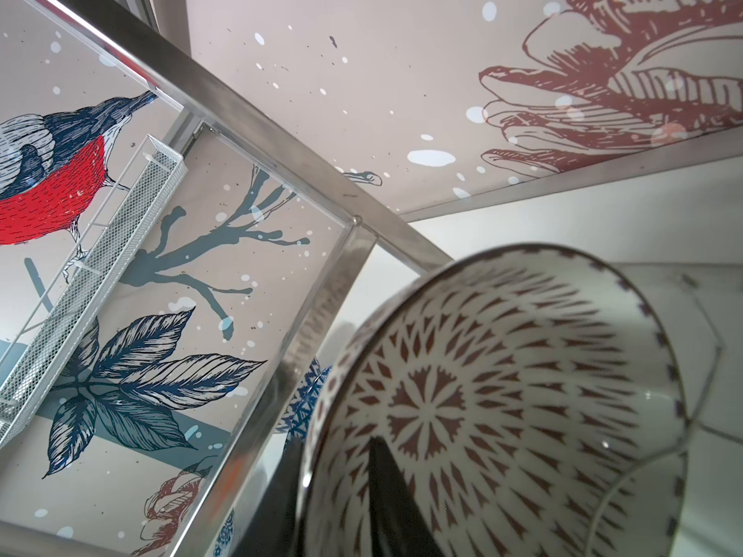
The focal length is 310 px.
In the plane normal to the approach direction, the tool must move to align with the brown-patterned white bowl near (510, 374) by 7 cm to the right and 0 cm up.
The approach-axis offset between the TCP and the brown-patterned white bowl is 3 cm.
